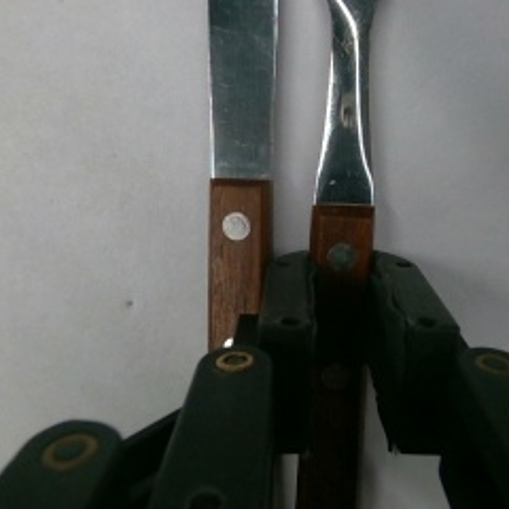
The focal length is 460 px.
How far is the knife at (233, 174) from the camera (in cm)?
10.1
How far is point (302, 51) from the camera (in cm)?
9.7
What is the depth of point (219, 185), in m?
0.097
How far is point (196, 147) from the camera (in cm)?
10.2
